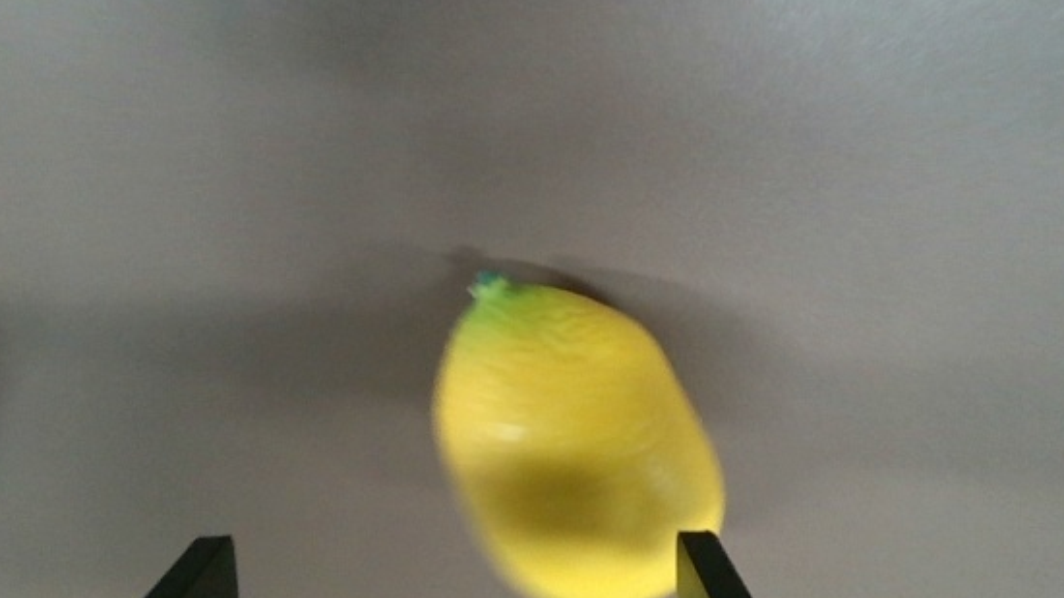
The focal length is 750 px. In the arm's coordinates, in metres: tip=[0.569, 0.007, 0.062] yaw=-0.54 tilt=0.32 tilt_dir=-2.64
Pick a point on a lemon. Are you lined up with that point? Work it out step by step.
Lemon: at (577, 455)
Where the gripper would land: (477, 479)
Error right in the image ≈ 0.024 m
Error up in the image ≈ 0.010 m
Image right, in the arm's axes = (cos(yaw), sin(yaw)) = (cos(-0.54), sin(-0.54)) = (0.858, -0.514)
Image up, in the arm's axes = (-sin(yaw), cos(yaw)) = (0.514, 0.858)
Move = error right · image right + error up · image up = 0.024 · (0.858, -0.514) + 0.010 · (0.514, 0.858) = (0.026, -0.004) m
Goal = tip + move = (0.569, 0.007) + (0.026, -0.004) = (0.595, 0.003) m
Length of the move = √(0.026² + (-0.004)²) = 0.026 m
Lined up (within 0.02 m)? 0.026 ≥ 0.02, so no
